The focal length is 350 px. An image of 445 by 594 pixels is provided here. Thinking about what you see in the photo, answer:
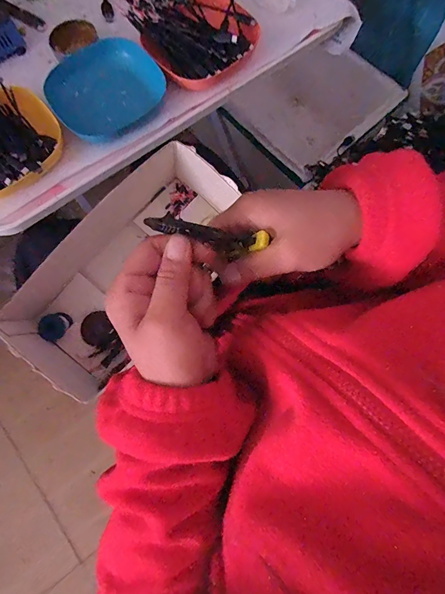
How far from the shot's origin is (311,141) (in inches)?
39.71

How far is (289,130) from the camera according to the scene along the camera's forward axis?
1.022 metres

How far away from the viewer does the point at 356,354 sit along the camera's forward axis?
203mm

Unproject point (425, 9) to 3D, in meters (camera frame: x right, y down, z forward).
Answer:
(0.382, -0.541, 0.652)

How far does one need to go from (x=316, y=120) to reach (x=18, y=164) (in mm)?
841

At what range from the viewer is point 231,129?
0.831m

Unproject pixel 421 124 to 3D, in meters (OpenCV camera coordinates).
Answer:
(0.370, -0.320, 0.644)

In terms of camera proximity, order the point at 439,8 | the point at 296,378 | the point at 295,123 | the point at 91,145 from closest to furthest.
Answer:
the point at 296,378 < the point at 91,145 < the point at 439,8 < the point at 295,123

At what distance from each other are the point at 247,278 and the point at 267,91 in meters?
0.935

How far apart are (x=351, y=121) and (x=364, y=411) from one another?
3.056ft

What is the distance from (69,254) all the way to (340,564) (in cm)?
38.8

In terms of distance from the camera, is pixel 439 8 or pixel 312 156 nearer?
pixel 439 8

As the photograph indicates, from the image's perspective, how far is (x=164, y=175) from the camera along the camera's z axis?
1.435 ft

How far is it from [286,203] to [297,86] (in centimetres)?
90.3

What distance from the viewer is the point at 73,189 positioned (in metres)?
0.437

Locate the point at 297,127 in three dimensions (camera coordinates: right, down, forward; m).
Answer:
(0.219, -0.494, 1.011)

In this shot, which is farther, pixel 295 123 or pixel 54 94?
pixel 295 123

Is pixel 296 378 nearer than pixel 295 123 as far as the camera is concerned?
Yes

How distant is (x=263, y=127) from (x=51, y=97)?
727 mm

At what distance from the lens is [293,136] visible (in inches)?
40.31

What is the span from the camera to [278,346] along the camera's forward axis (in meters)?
0.236

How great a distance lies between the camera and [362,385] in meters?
0.192

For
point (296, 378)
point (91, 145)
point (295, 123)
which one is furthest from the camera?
point (295, 123)
